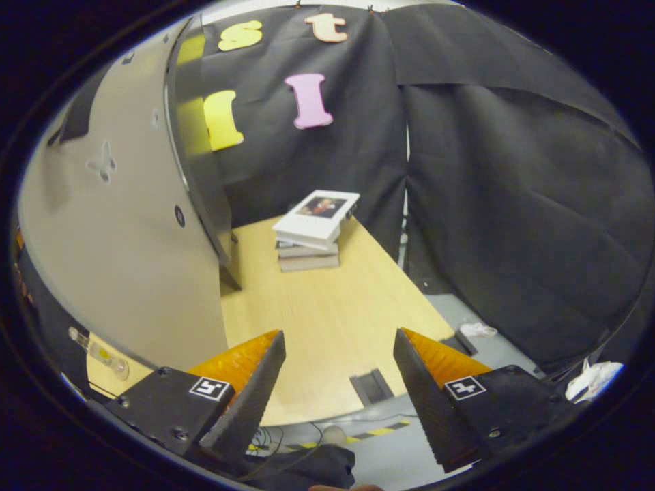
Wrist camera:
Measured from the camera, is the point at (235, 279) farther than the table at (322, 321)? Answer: yes
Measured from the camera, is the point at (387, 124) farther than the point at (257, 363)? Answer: yes
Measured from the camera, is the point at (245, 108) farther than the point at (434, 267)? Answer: no
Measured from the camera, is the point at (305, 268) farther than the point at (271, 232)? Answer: no
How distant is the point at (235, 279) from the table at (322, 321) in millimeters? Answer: 244 mm
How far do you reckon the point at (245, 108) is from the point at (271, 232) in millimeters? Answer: 533 mm
